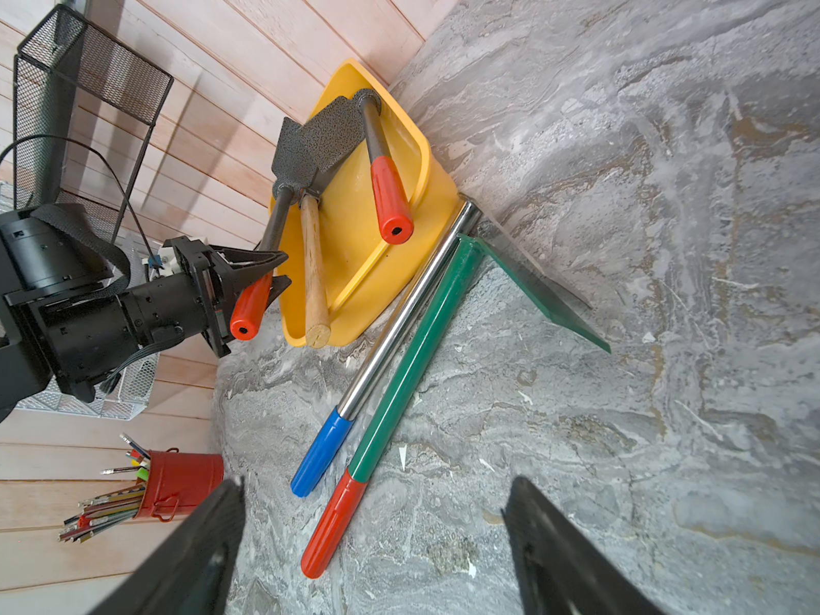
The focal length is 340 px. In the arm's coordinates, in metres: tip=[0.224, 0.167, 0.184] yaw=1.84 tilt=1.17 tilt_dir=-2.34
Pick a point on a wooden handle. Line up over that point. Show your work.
Wooden handle: at (319, 323)
Where the gripper would land: (618, 493)
Offset right in the image ~ -0.172 m
Offset up in the image ~ 0.123 m
Image right, in the arm's axes = (cos(yaw), sin(yaw)) = (cos(1.84), sin(1.84)) = (-0.266, 0.964)
Image up, in the arm's axes = (-sin(yaw), cos(yaw)) = (-0.964, -0.266)
Move = offset right * image right + offset up * image up = -0.172 * (-0.266, 0.964) + 0.123 * (-0.964, -0.266) = (-0.073, -0.199) m
Goal = tip + move = (0.224, 0.167) + (-0.073, -0.199) = (0.151, -0.032) m
Distance to move = sqrt((-0.073)**2 + (-0.199)**2) = 0.212 m
Already lined up (within 0.02 m)? 0.212 >= 0.02, so no
